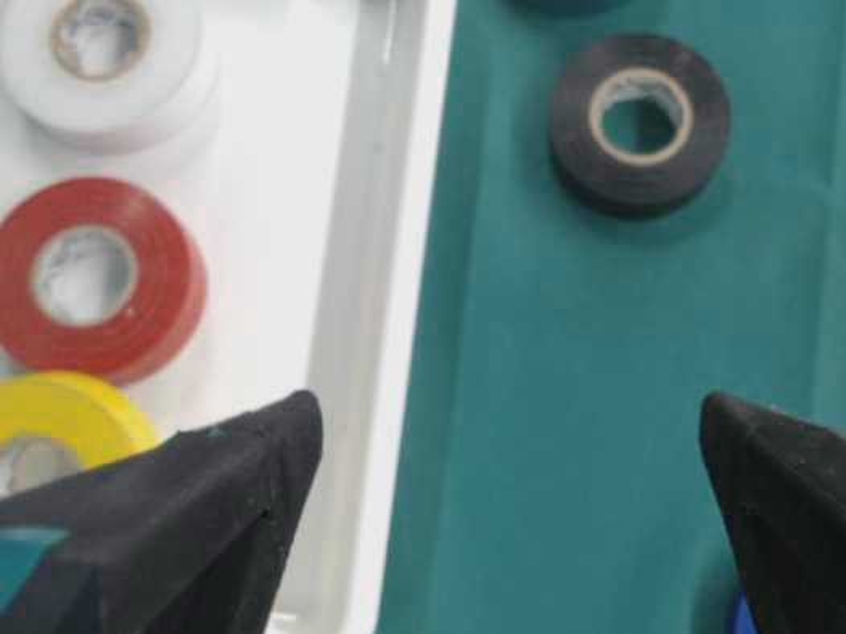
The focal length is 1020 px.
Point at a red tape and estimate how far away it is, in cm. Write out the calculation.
Position in the image: (148, 330)
Edge pixels: (103, 179), (103, 377)
Apparent size = 377 - 179 = 198 px
Actual size ≈ 7.1 cm
Distance = focal length × actual size / apparent size = 1020 × 7.1 / 198 = 36.6 cm
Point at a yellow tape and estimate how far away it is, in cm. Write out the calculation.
Position in the image: (73, 409)
Edge pixels: (68, 447), (89, 376)
Apparent size = √((89 - 68)² + (447 - 376)²) = 74 px
Actual size ≈ 2.5 cm
Distance = focal length × actual size / apparent size = 1020 × 2.5 / 74 = 34.5 cm
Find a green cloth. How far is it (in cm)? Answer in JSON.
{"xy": [841, 282], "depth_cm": 38.2}
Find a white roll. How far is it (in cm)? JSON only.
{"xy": [113, 76], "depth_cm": 37.1}
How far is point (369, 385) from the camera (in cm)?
34.5
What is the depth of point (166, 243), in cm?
36.0
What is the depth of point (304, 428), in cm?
15.4
